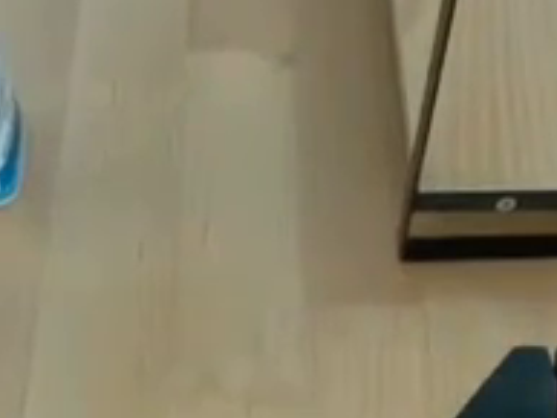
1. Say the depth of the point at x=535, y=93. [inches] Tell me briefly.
That's 14.2 in.
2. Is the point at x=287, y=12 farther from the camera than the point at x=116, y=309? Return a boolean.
True
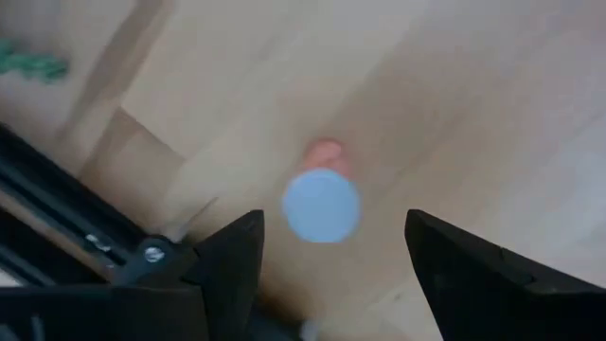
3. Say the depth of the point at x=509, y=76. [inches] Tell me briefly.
That's 5.5 in.
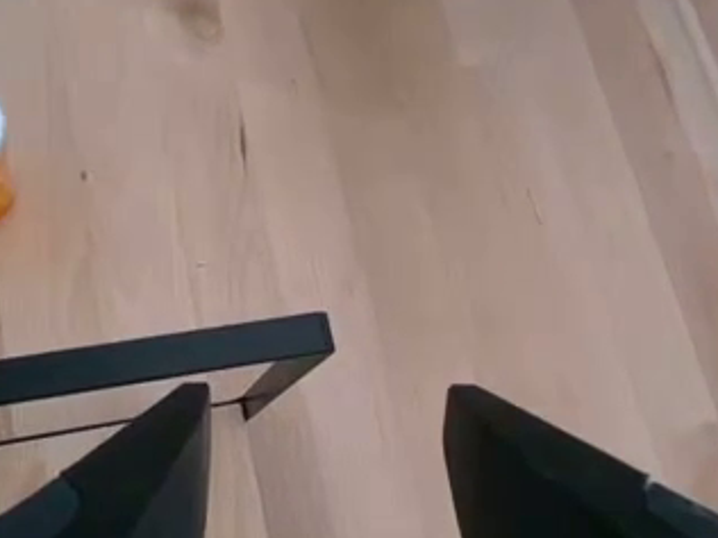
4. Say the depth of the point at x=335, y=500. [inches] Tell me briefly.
That's 14.2 in.
